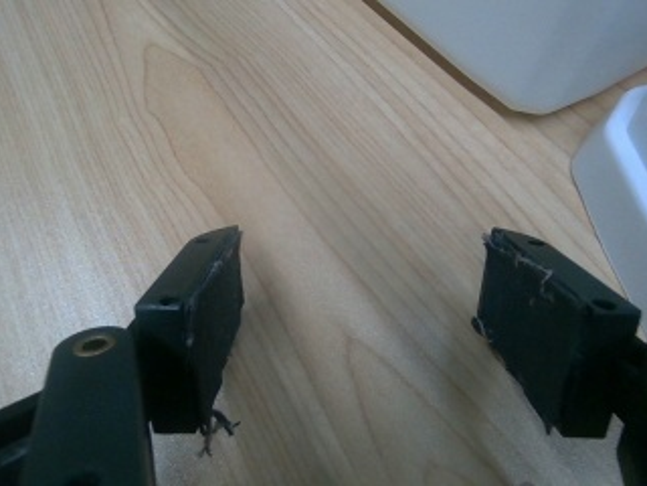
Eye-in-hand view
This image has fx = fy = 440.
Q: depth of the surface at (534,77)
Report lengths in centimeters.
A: About 12.2 cm.
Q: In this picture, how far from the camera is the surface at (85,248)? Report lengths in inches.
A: Approximately 4.5 in.
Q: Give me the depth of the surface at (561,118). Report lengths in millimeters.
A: 140 mm, roughly.
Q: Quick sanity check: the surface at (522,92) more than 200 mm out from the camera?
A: No
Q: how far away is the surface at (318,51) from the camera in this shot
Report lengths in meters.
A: I'd say 0.155 m.
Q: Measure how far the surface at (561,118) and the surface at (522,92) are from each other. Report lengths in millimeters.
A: Around 23 mm.
